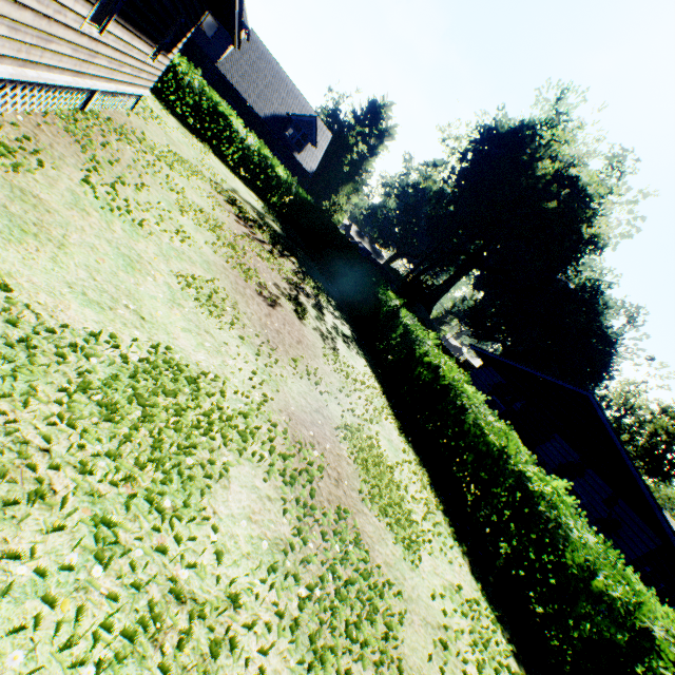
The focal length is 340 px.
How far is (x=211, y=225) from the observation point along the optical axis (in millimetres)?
9828

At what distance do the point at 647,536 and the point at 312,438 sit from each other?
13.7 metres

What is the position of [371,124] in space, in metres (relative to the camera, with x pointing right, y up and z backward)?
(6.32, 39.18, -62.22)

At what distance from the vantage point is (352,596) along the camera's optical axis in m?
3.90

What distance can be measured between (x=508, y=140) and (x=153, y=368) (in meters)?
47.0

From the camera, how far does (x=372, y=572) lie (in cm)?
444

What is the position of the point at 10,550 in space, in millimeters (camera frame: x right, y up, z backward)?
(-1990, -1291, -2051)

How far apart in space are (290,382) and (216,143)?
1937 centimetres

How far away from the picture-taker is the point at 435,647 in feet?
14.3

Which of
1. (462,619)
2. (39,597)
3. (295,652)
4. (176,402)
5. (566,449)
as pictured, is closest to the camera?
(39,597)

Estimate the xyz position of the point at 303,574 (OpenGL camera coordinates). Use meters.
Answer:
(-0.36, -2.50, -3.57)

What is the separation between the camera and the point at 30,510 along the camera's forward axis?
2.33 meters

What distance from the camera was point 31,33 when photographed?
4.61 meters

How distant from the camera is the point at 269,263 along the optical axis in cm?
1158

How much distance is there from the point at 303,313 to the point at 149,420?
738cm

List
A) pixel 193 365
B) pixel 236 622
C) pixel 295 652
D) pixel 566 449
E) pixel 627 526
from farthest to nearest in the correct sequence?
pixel 566 449, pixel 627 526, pixel 193 365, pixel 295 652, pixel 236 622

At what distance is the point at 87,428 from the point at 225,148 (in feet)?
71.2

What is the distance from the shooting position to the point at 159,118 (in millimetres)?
15078

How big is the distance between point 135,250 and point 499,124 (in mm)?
45021

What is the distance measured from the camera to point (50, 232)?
4.44m

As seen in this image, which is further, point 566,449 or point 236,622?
point 566,449

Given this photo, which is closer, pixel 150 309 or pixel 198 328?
pixel 150 309
